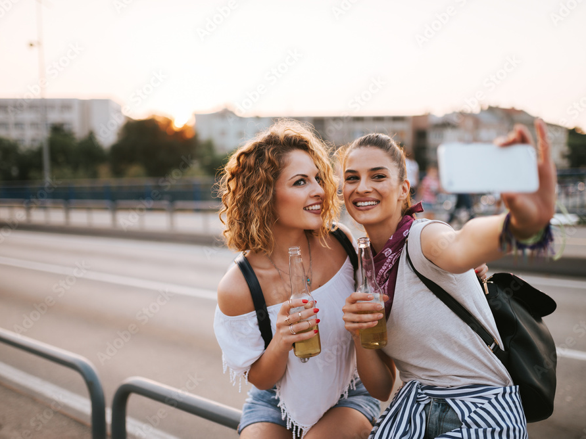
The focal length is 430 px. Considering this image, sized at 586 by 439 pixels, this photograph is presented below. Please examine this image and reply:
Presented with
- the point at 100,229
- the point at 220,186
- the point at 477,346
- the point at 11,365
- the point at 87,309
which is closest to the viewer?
the point at 477,346

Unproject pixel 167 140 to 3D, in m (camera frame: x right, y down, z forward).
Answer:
(-14.85, -9.31, 51.47)

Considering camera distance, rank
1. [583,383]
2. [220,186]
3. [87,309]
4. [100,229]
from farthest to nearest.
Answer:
1. [100,229]
2. [87,309]
3. [583,383]
4. [220,186]

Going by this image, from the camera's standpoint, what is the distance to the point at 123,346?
17.2ft

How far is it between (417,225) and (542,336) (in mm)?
717

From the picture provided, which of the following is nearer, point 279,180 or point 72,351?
point 279,180

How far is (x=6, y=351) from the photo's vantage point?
5189mm

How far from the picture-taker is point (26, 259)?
11.5 meters

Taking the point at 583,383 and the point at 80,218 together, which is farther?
the point at 80,218

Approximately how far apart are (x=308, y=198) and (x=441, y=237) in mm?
845

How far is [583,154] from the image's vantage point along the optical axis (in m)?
12.2

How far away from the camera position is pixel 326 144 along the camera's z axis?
267 cm

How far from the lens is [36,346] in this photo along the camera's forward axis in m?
2.51

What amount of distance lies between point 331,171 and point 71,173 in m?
41.3

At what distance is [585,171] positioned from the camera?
454 inches

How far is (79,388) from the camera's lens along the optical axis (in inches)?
167

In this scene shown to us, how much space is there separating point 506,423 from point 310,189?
49.8 inches

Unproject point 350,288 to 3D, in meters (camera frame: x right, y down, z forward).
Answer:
(0.29, 0.35, 2.17)

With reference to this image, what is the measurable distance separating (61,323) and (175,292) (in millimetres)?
1889

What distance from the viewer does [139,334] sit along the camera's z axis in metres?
5.61

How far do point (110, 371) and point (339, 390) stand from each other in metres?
3.34

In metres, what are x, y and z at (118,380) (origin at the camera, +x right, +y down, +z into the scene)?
(-1.73, 1.60, 4.32)
